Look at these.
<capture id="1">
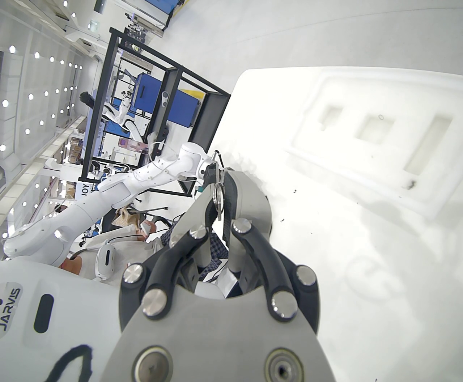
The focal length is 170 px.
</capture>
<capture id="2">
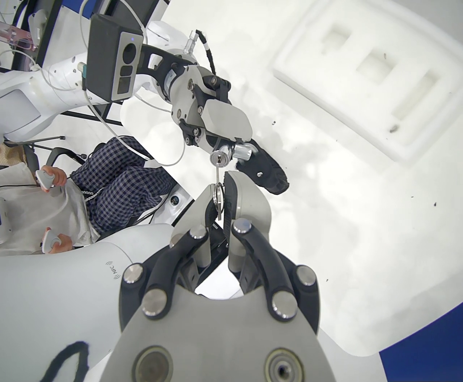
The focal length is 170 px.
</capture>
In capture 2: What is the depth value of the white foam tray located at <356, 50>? The image puts the white foam tray located at <356, 50> at a depth of 0.286m.
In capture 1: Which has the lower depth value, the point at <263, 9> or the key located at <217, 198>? Out of the point at <263, 9> and the key located at <217, 198>, closest to the camera is the key located at <217, 198>.
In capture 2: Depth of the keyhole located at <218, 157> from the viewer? The distance between the camera and the keyhole located at <218, 157> comes out to 0.158m.
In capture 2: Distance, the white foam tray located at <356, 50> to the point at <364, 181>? The distance of the white foam tray located at <356, 50> from the point at <364, 181> is about 0.249m.
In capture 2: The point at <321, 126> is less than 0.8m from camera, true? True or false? True.
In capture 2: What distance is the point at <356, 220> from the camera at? The z-distance from the camera to the point at <356, 220> is 0.346m.
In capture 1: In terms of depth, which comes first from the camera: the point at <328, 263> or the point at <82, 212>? The nearer to the camera, of the point at <328, 263> and the point at <82, 212>, is the point at <328, 263>.
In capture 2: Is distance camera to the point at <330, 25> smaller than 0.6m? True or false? True.
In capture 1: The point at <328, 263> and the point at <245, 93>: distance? The distance from the point at <328, 263> to the point at <245, 93> is 0.626m.
